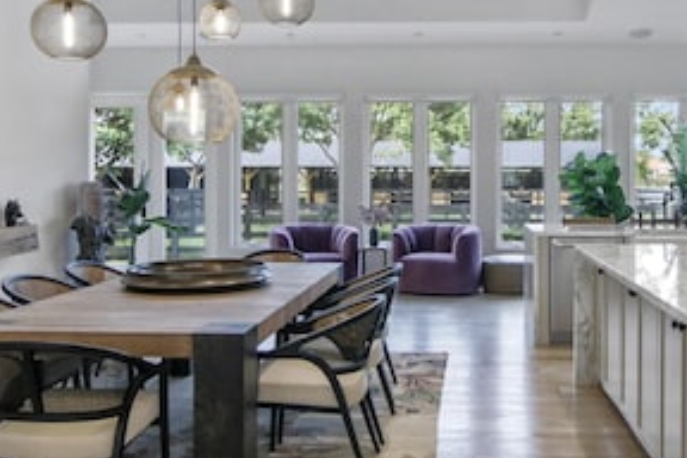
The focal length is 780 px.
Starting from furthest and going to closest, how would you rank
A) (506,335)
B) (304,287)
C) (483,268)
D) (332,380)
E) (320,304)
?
(483,268)
(506,335)
(320,304)
(304,287)
(332,380)

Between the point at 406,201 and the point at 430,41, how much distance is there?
1954 mm

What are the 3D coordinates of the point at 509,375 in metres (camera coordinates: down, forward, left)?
(0.94, 5.07, -1.09)

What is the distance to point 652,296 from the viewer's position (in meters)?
2.77

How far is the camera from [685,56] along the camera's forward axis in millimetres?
8676

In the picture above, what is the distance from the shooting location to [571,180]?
6173mm

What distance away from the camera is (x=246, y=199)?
970 cm

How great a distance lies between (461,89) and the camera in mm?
9148

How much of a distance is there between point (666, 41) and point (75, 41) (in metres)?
7.21

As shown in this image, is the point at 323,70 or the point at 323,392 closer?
the point at 323,392

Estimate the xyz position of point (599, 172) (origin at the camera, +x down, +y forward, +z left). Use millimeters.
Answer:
(-452, 6048, -2060)

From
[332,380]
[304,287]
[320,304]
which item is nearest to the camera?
[332,380]

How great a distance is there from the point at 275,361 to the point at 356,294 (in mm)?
872

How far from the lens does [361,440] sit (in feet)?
13.0

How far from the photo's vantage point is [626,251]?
4266 mm

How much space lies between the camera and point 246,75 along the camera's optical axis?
9431 millimetres

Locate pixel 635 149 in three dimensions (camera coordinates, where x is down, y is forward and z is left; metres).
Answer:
(-0.96, 8.98, -3.51)

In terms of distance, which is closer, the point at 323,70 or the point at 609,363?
the point at 609,363

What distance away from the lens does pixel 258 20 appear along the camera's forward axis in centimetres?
792

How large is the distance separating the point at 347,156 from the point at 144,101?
2.54 meters

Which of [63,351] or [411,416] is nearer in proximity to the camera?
[63,351]

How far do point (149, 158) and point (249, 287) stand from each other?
6.03m

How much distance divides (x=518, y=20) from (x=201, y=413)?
5.92m
